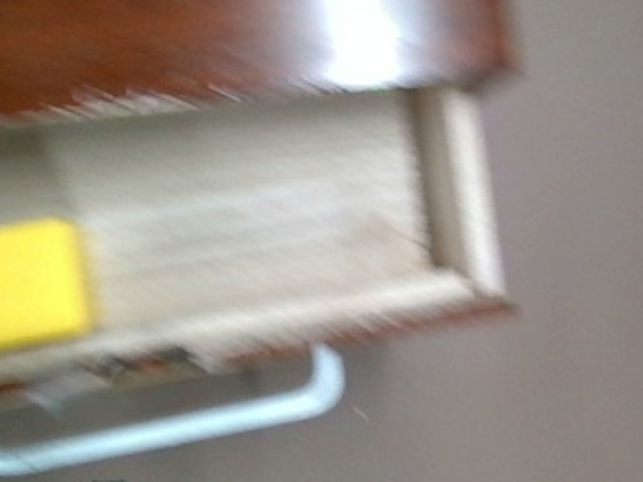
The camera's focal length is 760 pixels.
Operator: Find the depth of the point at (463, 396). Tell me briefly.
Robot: The point at (463, 396) is at a depth of 527 millimeters.
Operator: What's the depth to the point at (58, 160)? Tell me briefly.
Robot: The distance between the lens and the point at (58, 160) is 379 millimeters.
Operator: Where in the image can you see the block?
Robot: (16, 286)
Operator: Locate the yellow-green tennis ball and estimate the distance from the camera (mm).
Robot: This image doesn't seem to have a yellow-green tennis ball in it.
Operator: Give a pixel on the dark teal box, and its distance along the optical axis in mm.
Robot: I don't see a dark teal box.
